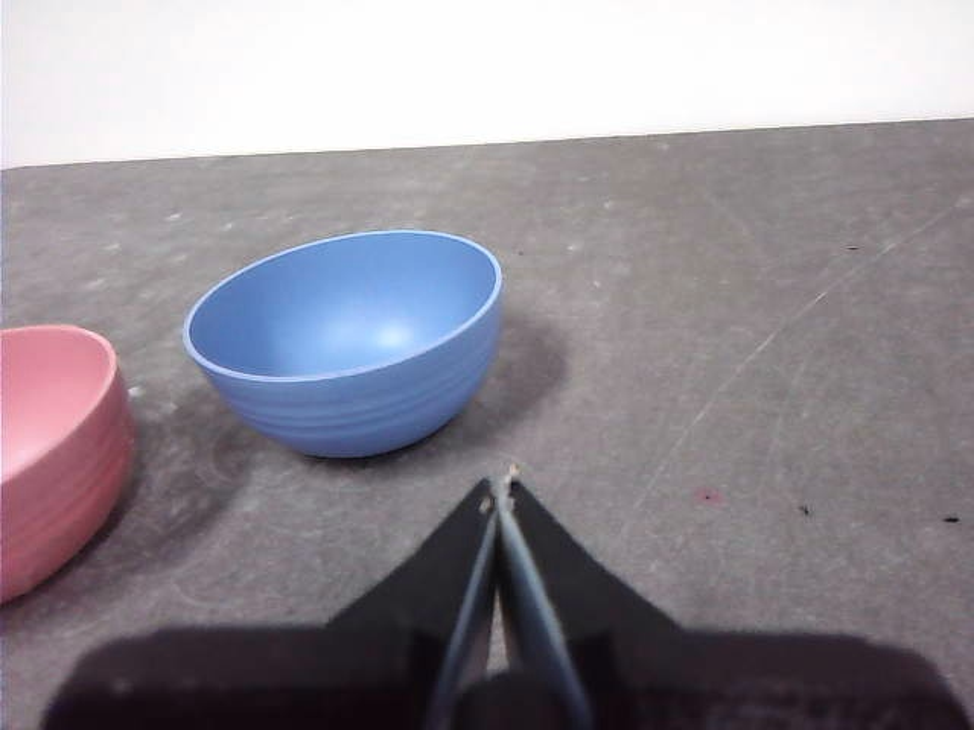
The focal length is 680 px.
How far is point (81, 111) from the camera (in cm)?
85.3
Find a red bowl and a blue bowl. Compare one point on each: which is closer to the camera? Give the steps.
Red bowl: at (52, 460), depth ≈ 24.7 cm
Blue bowl: at (346, 345), depth ≈ 38.6 cm
Comparison: 24.7 < 38.6
Answer: red bowl
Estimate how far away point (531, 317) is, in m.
0.43
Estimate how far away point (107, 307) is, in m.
0.51
